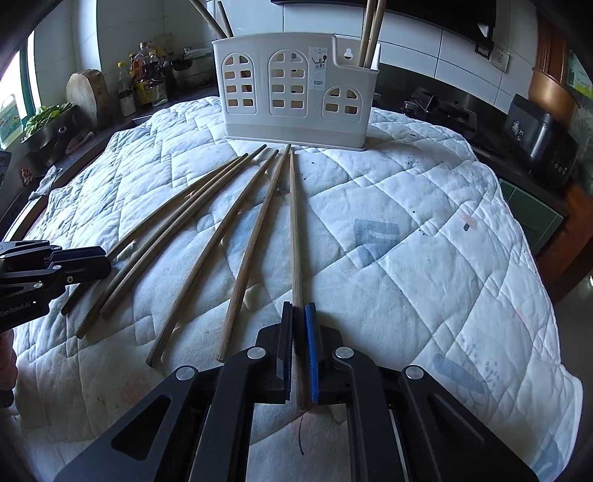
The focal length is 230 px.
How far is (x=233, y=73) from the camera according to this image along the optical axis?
201 mm

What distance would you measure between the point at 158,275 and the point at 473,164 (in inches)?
17.40

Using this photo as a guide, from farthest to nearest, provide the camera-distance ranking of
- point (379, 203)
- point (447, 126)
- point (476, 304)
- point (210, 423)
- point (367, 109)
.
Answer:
point (447, 126), point (367, 109), point (379, 203), point (476, 304), point (210, 423)

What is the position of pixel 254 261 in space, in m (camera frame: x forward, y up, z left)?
(0.150, -0.006, 0.027)

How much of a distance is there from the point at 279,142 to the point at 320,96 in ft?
0.261

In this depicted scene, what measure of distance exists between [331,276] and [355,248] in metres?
0.031

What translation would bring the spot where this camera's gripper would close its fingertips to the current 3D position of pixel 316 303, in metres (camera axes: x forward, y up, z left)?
(0.003, 0.007, -0.011)

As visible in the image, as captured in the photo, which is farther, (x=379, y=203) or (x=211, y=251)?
(x=379, y=203)

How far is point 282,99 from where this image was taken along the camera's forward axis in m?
0.219

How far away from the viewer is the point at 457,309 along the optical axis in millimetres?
126

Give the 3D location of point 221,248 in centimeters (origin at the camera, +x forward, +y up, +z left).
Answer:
(15.5, 0.3, 5.2)

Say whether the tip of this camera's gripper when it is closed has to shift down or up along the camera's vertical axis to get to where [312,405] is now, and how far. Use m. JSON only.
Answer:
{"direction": "down", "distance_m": 0.040}

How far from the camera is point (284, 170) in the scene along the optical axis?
0.217 metres

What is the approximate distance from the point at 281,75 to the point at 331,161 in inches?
4.57

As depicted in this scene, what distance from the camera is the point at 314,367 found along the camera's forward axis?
0.077 m

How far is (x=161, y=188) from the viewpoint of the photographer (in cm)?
20.5

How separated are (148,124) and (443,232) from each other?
56.9 centimetres

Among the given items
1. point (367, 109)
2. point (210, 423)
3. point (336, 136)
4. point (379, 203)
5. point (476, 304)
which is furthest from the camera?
point (336, 136)

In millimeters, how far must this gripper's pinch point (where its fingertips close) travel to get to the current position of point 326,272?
34

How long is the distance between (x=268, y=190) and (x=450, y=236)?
166 mm

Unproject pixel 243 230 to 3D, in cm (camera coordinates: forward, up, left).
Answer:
(16.6, 1.6, 3.9)

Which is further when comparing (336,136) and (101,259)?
(336,136)

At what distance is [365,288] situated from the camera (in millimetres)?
138

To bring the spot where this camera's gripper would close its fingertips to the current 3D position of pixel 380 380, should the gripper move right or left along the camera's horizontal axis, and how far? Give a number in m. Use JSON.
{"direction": "right", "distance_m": 0.027}

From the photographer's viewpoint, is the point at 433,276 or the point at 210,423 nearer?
the point at 210,423

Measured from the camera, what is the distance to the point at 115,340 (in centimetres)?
10.7

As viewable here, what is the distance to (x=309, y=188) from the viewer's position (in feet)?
0.660
